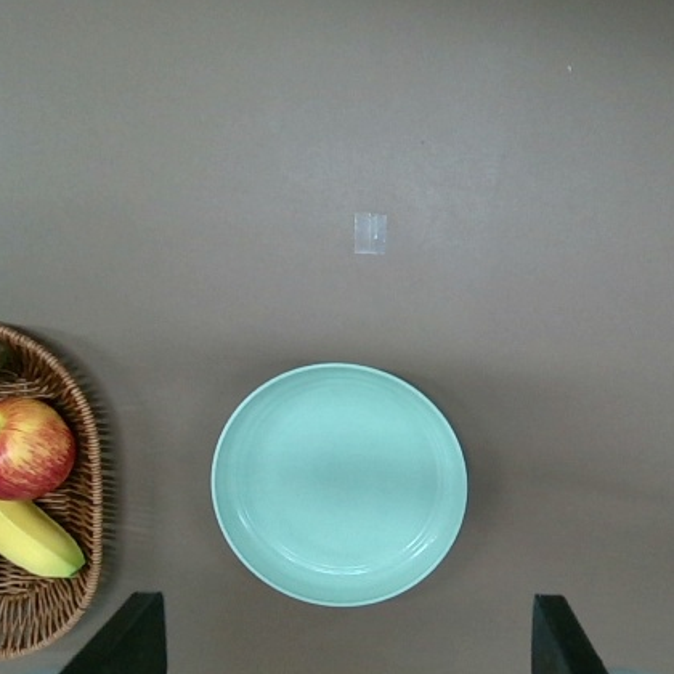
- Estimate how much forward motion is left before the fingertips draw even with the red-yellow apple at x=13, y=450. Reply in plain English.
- That'd be 10.5 inches.
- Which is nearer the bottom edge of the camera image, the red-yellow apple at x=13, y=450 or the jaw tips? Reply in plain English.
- The jaw tips are nearer the bottom of the camera image than the red-yellow apple at x=13, y=450.
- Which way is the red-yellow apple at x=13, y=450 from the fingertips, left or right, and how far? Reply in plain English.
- Around 10.0 inches left.
